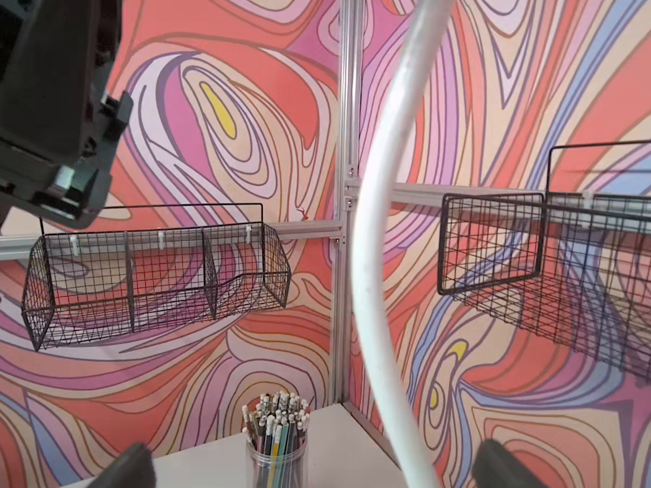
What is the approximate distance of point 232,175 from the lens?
67.8cm

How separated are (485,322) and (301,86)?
0.519 meters

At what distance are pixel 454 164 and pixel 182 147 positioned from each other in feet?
1.490

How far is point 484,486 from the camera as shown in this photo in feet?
0.302

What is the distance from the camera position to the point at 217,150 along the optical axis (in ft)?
2.164

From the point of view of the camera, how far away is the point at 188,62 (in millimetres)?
618

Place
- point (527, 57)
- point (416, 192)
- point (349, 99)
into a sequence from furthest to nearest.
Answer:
point (349, 99)
point (416, 192)
point (527, 57)

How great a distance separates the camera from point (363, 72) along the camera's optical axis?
74.3 cm

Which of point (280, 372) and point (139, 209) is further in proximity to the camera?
point (280, 372)

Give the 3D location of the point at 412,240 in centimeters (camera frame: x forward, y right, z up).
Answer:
(65.3, 15.2, 0.6)

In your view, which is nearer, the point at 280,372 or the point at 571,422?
the point at 571,422

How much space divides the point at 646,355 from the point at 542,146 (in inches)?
9.33

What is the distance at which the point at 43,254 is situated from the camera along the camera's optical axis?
53.1cm

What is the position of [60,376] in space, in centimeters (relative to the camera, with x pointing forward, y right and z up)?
(59.3, -45.2, -21.1)

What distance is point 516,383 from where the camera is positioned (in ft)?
1.619

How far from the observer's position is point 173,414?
69.3 cm

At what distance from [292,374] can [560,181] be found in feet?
2.000
